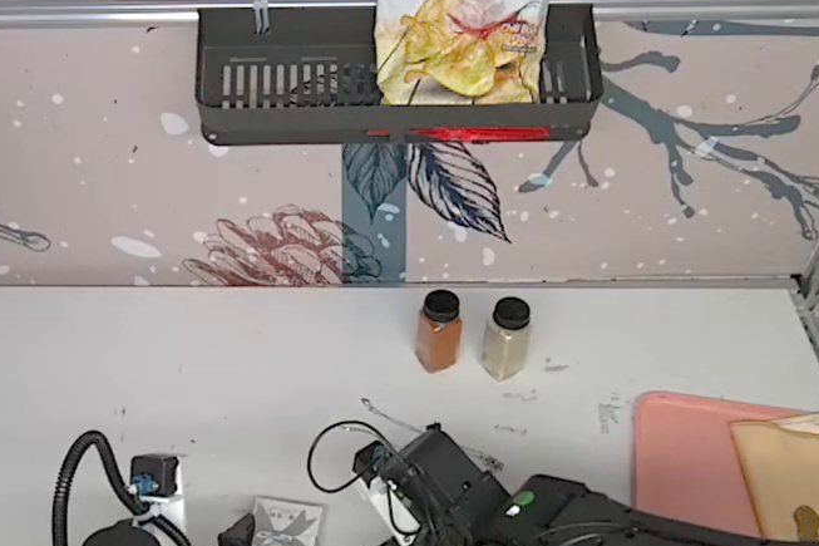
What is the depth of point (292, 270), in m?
1.256
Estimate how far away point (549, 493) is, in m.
0.657
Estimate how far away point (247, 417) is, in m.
1.097
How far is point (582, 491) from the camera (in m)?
0.643
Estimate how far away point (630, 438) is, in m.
1.089
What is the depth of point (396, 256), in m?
1.243
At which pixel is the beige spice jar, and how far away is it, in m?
(507, 337), 1.074 m
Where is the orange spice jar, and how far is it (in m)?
(439, 330), 1.080 m
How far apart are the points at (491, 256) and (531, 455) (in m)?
0.310
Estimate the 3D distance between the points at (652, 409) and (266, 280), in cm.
53.6
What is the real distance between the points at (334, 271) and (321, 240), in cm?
5.6
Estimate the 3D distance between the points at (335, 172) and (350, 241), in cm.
11.2
